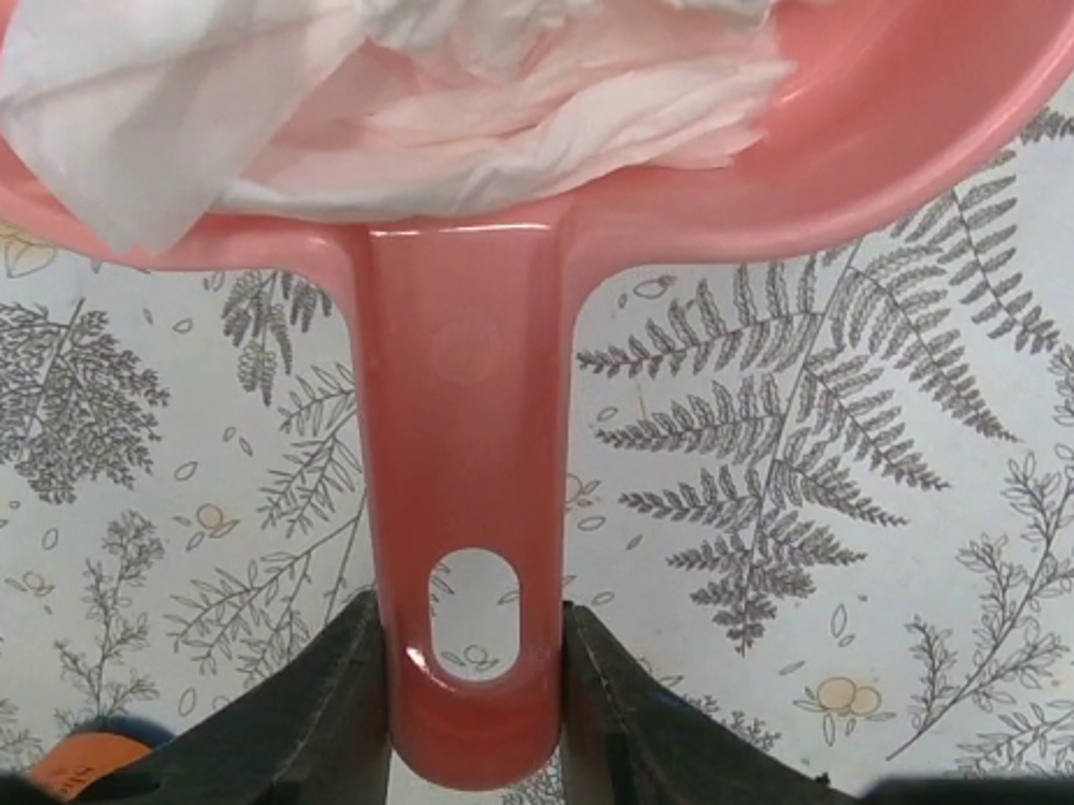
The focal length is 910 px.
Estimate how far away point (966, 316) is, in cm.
20.1
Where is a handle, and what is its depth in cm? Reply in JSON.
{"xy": [460, 316], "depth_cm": 10.8}
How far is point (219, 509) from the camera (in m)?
0.250
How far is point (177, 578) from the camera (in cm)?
26.2
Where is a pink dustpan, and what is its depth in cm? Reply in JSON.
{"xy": [924, 73], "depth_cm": 10.3}
